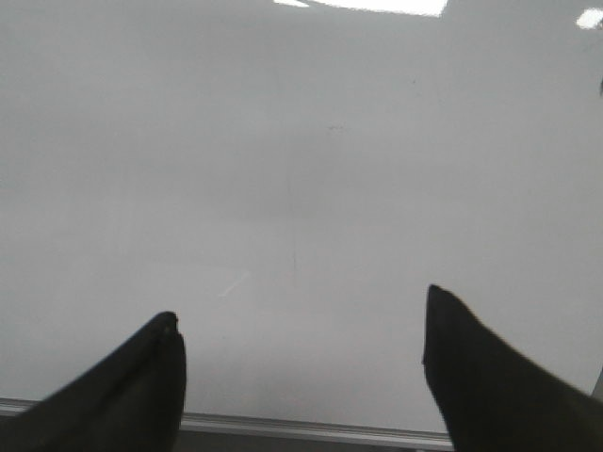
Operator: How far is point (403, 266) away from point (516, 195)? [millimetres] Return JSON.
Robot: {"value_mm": 87}
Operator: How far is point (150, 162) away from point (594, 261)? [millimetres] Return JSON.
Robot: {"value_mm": 307}
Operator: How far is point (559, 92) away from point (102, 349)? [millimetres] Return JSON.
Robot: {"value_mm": 368}
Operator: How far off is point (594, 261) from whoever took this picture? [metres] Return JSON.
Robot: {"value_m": 0.321}
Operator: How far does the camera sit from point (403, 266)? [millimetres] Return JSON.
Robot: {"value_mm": 329}
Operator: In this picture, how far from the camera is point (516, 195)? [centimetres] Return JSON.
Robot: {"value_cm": 30.4}
